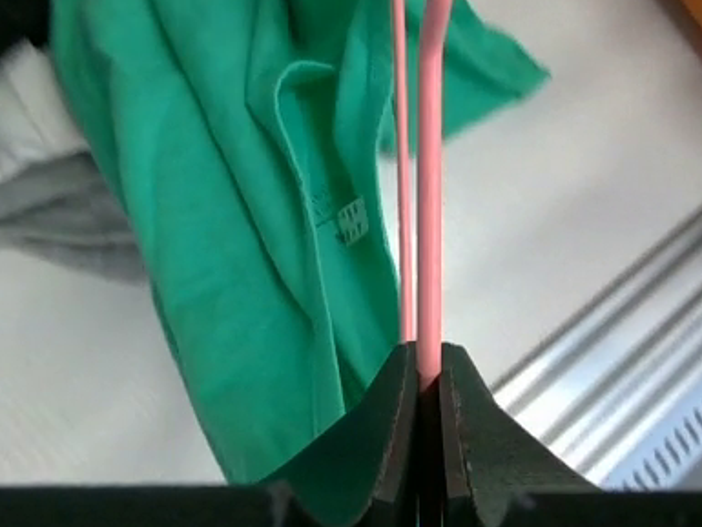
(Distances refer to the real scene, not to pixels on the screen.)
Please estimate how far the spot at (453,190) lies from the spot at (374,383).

36.9 centimetres.

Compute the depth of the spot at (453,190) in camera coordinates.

47.3 centimetres.

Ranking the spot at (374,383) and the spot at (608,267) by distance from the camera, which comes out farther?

The spot at (608,267).

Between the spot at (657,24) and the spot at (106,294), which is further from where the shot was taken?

The spot at (657,24).

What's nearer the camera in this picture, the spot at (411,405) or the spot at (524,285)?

The spot at (411,405).

